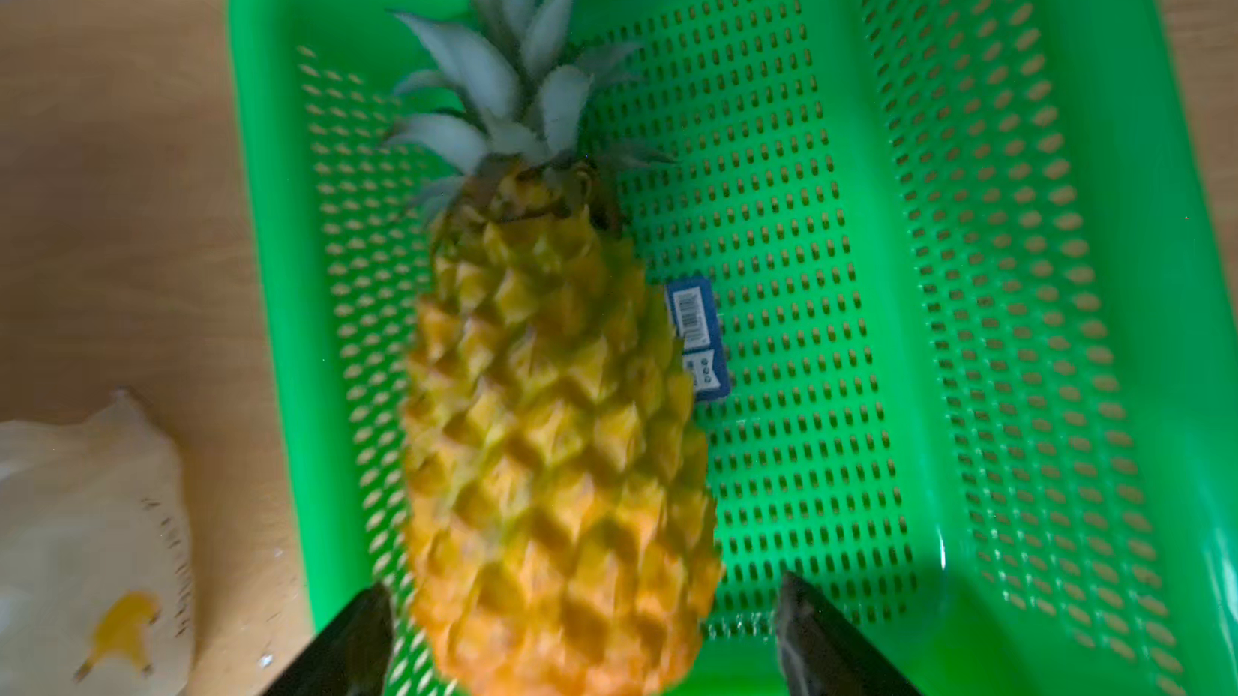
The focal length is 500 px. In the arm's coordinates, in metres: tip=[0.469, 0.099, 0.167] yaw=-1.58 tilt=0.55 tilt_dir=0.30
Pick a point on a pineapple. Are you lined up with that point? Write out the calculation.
Pineapple: at (559, 522)
Spot straight below the gripper: (605, 532)
Error right in the picture: about -0.013 m
Error up in the picture: about 0.003 m
Picture right, in the arm's axes = (cos(yaw), sin(yaw)) = (cos(-1.58), sin(-1.58)) = (-0.009, -1.000)
Picture up, in the arm's axes = (-sin(yaw), cos(yaw)) = (1.000, -0.009)
Move = error right * picture right + error up * picture up = -0.013 * (-0.009, -1.000) + 0.003 * (1.000, -0.009) = (0.003, 0.013) m
Goal = tip + move = (0.469, 0.099) + (0.003, 0.013) = (0.472, 0.112) m
Length of the move = sqrt(0.003^2 + 0.013^2) = 0.013 m
Lined up (within 0.02 m)? 0.013 < 0.02, so yes
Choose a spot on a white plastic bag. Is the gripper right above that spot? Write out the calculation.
White plastic bag: at (19, 578)
Spot straight below the gripper: (605, 532)
Error right in the picture: about -0.246 m
Error up in the picture: about -0.040 m
Picture right, in the arm's axes = (cos(yaw), sin(yaw)) = (cos(-1.58), sin(-1.58)) = (-0.009, -1.000)
Picture up, in the arm's axes = (-sin(yaw), cos(yaw)) = (1.000, -0.009)
Move = error right * picture right + error up * picture up = -0.246 * (-0.009, -1.000) + (-0.040) * (1.000, -0.009) = (-0.038, 0.246) m
Goal = tip + move = (0.469, 0.099) + (-0.038, 0.246) = (0.431, 0.345) m
Length of the move = sqrt((-0.038)^2 + 0.246^2) = 0.249 m
Lined up (within 0.02 m)? 0.249 >= 0.02, so no
